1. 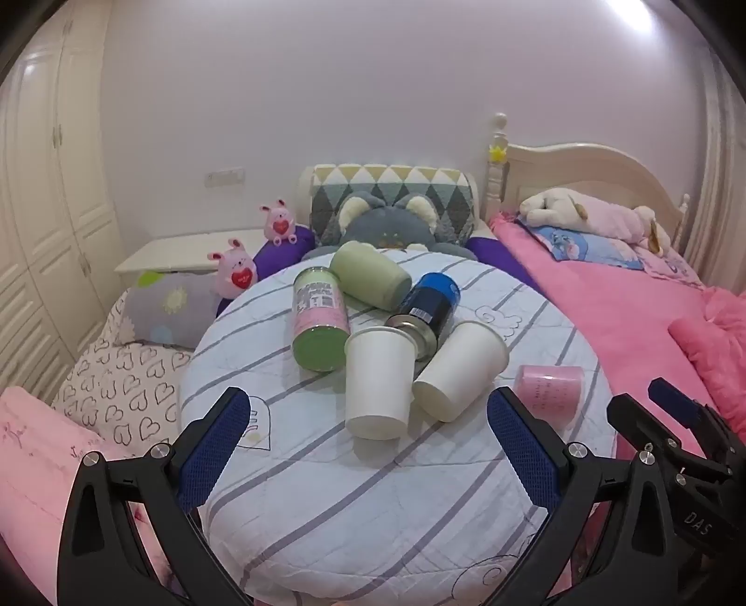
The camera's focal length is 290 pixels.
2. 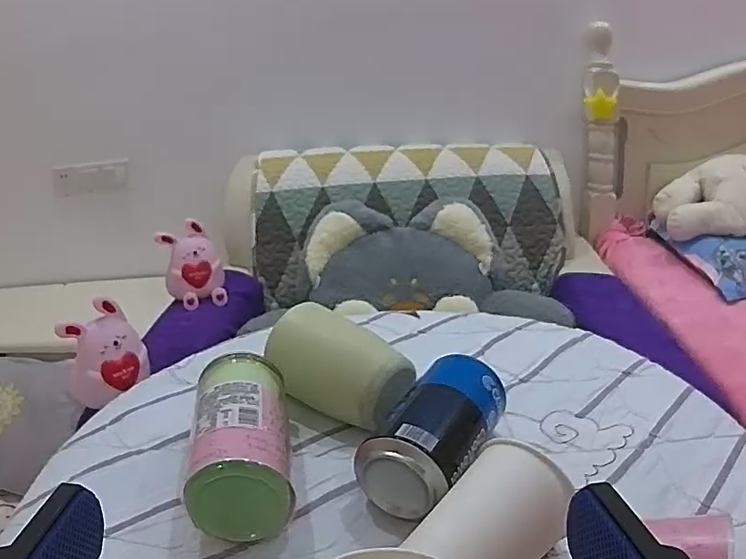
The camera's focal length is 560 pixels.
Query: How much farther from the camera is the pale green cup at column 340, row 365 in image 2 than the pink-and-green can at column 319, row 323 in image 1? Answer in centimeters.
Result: 13.0 cm
